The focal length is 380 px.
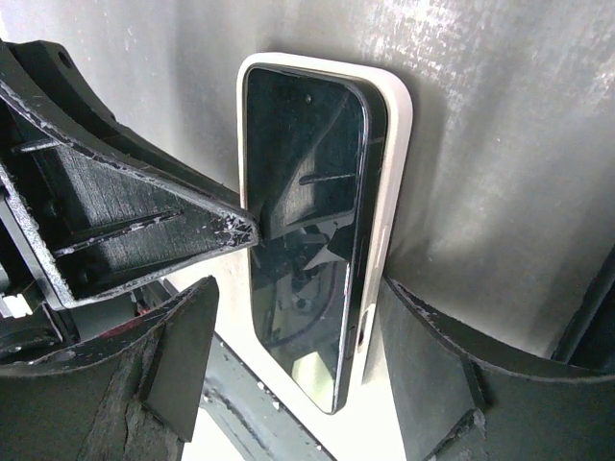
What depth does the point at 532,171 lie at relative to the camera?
0.328 ft

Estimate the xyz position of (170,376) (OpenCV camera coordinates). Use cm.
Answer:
(-3.5, 3.6, 9.4)

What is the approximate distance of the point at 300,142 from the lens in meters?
0.13

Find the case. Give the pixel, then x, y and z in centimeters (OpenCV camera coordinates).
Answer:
(394, 144), at (2.6, -2.7, 11.4)

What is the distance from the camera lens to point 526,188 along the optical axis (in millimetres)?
103

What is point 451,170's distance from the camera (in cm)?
11.6

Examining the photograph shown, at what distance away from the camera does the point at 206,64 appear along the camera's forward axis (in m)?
0.18

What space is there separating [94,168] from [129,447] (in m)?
0.10

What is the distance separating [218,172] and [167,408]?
13.7 cm

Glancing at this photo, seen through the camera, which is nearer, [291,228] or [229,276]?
[291,228]

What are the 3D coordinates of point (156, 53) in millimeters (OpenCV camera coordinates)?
(-84, -100, 207)

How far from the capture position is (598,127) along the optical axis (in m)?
0.09

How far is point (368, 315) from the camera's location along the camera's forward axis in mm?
146

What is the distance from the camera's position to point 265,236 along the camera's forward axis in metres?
0.17

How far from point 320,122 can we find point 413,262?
2.37 inches

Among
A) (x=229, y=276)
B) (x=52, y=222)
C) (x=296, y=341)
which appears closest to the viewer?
(x=52, y=222)

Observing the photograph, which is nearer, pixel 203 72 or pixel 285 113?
pixel 285 113

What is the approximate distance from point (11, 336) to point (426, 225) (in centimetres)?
29.3
